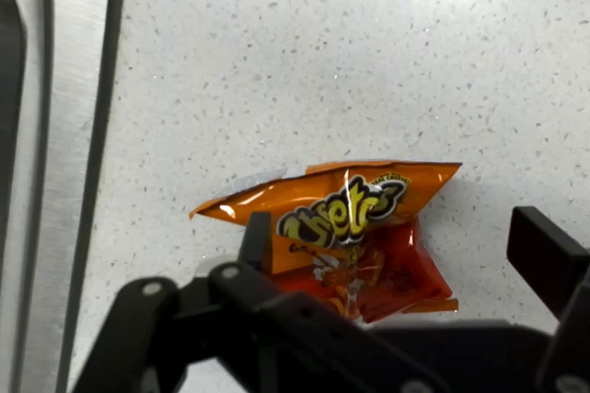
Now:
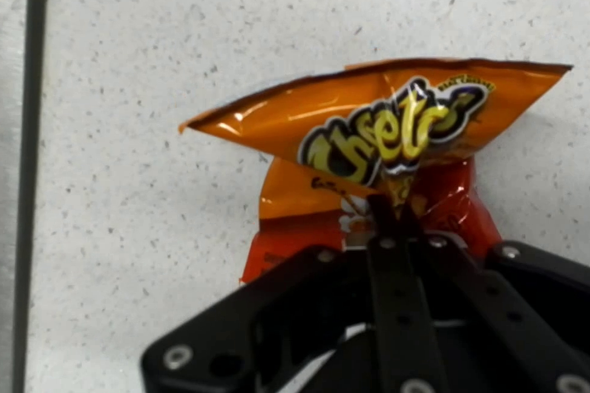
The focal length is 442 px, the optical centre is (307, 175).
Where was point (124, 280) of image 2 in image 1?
hidden
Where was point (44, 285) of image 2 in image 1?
[86, 339]
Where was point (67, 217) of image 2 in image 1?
[109, 285]
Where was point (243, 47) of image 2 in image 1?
[258, 161]
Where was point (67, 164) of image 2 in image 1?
[113, 243]
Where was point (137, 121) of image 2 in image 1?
[171, 213]
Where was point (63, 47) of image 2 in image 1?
[118, 156]
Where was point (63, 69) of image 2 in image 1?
[116, 172]
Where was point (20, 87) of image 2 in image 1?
[82, 186]
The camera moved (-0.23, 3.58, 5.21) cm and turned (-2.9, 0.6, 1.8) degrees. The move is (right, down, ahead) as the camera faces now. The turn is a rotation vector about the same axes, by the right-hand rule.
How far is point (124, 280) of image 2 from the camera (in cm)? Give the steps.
Match in image 1: hidden, so can't triangulate
Estimated depth ≈ 22.5 cm
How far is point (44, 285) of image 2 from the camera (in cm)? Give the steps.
Match in image 1: (86, 339)
Lens distortion: small
Without the rotation = (86, 339) rotated by (2.9, -0.6, -1.8) degrees = (89, 322)
Shift in x = 89 - 44 = 45 px
Pixels from centre = 89 - 307 = -218 px
Depth = (focal length · move right - pixels from centre · move ahead) / shift = (442 · (-0.23) - (-218) · 5.21) / 45 = (-101.66 - (-1135.78)) / 45 = 1034.12 / 45 = 23.0 cm
